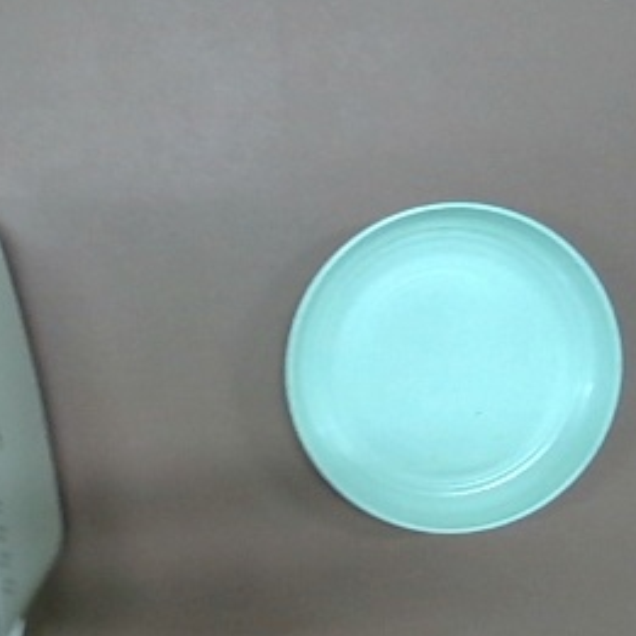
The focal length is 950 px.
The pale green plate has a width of 20.0 centimetres.
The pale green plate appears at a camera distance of 57.8 centimetres.
